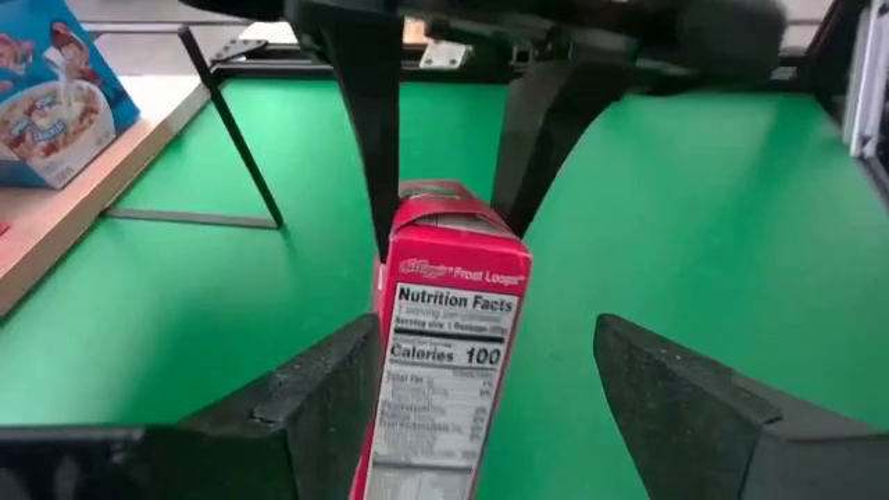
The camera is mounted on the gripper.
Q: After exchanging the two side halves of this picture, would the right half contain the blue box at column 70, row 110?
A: yes
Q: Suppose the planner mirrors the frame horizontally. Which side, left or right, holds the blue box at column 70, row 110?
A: right
